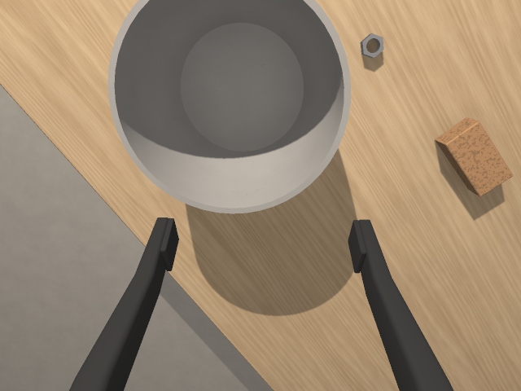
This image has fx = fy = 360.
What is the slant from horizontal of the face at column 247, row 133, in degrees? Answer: Approximately 0 degrees
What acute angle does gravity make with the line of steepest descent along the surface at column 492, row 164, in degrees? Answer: Approximately 90 degrees
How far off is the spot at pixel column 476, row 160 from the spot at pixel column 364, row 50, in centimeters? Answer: Approximately 13.2 centimetres
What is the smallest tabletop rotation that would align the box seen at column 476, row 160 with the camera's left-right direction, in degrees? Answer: Approximately 50 degrees
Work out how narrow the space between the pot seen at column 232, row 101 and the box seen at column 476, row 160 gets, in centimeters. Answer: Approximately 11.0 centimetres
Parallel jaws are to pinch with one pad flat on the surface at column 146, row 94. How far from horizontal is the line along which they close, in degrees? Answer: Approximately 9 degrees
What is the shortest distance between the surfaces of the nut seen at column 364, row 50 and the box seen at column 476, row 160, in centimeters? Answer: Approximately 9.2 centimetres
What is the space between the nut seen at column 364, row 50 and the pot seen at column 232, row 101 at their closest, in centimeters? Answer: Approximately 4.4 centimetres
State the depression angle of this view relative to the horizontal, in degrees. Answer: Approximately 70 degrees
